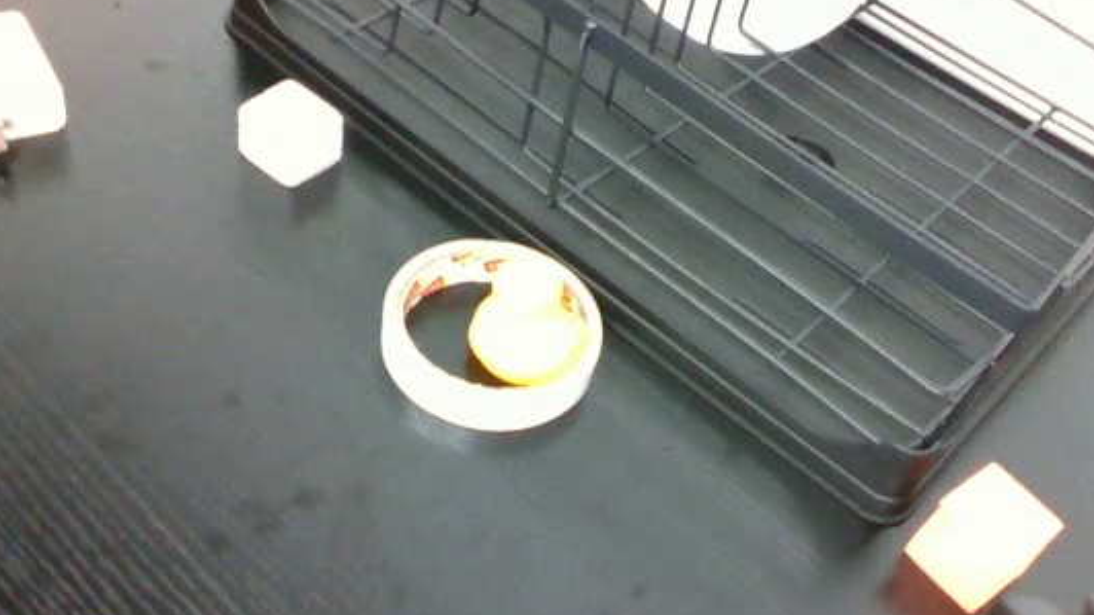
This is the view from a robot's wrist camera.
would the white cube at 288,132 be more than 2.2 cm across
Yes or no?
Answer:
yes
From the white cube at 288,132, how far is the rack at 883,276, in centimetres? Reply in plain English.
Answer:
Around 29.8 cm, point to point.
